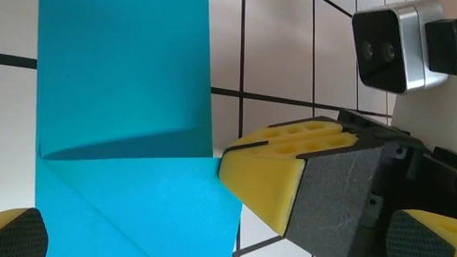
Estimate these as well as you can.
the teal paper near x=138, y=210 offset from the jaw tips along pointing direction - 0.057 m.
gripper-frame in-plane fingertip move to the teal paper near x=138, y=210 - Left by 0.036 m and down by 0.051 m.
